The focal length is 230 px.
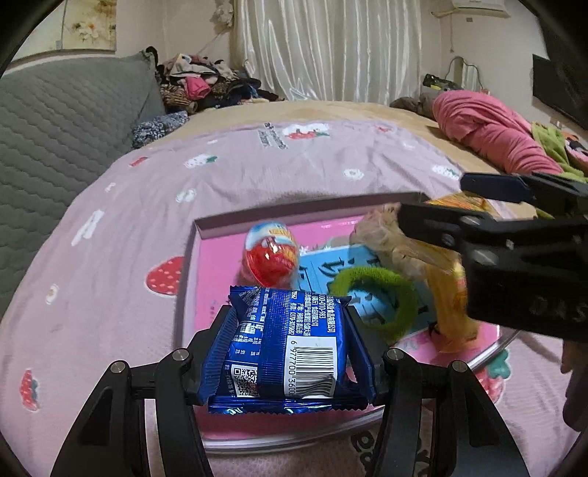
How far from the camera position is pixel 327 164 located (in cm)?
37.9

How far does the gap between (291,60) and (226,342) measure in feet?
7.97

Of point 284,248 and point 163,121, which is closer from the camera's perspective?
point 284,248

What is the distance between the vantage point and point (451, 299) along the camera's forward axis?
0.14 meters

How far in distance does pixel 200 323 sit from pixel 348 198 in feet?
0.70

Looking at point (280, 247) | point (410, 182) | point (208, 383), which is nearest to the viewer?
point (208, 383)

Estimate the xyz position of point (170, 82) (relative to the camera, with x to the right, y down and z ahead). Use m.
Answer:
(-0.846, -1.190, 1.097)

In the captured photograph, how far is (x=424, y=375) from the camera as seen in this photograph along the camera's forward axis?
63 mm

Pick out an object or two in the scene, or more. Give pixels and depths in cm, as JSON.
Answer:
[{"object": "blue snack packet", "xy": [285, 345], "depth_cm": 9.1}]

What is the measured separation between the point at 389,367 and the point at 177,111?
1.64m

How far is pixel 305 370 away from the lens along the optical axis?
82mm

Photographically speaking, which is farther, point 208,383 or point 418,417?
point 208,383

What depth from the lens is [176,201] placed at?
31.5cm

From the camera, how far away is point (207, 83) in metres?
1.19

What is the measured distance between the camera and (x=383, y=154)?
408 mm

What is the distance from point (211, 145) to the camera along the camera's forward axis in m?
0.51

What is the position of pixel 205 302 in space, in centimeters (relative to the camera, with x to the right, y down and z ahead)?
(-7.9, 4.8, 19.7)

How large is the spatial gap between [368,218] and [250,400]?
200 millimetres
